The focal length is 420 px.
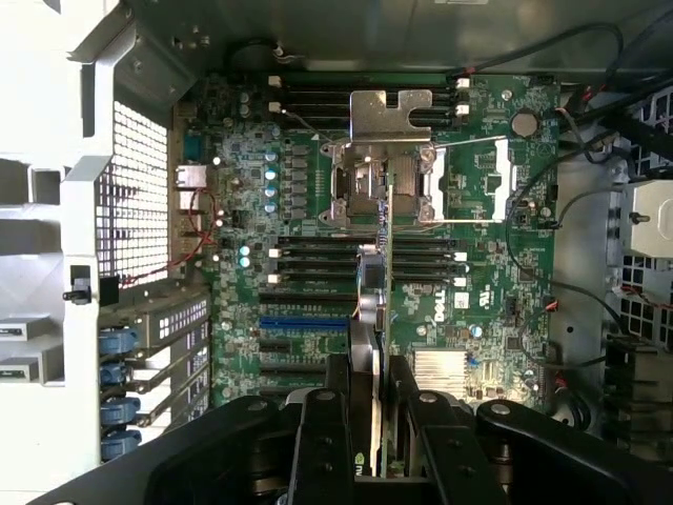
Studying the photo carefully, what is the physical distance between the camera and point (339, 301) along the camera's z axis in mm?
343

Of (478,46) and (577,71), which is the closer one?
(478,46)

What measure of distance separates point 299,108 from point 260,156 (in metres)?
0.050

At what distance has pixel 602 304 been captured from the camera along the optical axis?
34.8 centimetres

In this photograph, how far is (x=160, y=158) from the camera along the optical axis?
29.4 centimetres

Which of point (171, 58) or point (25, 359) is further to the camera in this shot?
point (25, 359)

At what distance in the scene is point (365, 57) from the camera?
1.025ft

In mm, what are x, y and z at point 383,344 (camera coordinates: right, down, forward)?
(17, 31, 148)

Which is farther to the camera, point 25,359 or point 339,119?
point 25,359

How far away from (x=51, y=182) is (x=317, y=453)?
1.151ft

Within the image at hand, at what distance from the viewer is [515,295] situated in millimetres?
337

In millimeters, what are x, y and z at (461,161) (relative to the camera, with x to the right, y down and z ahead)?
(101, -77, 333)

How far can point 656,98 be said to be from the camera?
0.313 m

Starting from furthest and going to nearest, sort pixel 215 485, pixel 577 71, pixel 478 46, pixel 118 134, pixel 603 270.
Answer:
pixel 603 270 > pixel 577 71 > pixel 478 46 > pixel 118 134 > pixel 215 485

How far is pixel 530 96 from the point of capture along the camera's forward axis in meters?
0.328

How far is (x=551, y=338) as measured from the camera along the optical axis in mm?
350

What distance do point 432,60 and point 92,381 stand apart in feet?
1.008

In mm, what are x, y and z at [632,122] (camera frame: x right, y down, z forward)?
(230, -104, 317)

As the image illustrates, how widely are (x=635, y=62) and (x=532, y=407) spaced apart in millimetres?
273

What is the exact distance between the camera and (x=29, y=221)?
1.167 feet

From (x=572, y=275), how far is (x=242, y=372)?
293 mm

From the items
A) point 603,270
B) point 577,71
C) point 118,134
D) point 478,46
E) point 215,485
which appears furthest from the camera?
point 603,270

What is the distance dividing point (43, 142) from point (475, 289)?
1.314ft
